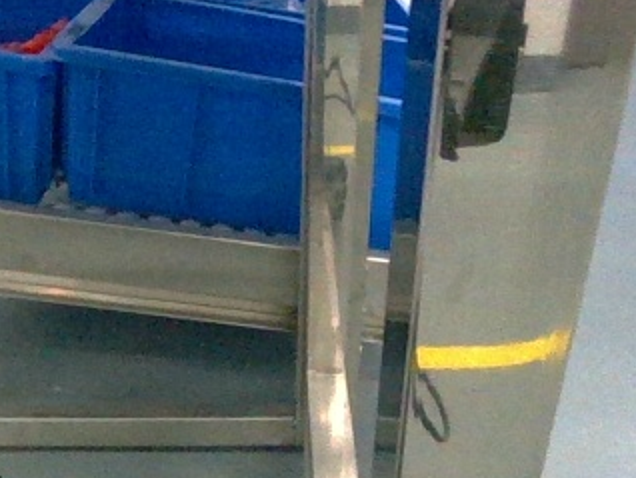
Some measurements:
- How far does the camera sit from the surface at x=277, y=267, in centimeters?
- About 86.0 cm.
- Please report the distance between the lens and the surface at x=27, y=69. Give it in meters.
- About 0.790 m.
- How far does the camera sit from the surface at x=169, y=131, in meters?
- About 0.845 m.
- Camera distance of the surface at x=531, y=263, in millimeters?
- About 182 mm.
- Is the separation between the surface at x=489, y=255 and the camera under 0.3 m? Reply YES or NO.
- YES.
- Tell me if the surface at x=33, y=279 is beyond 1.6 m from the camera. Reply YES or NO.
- NO.
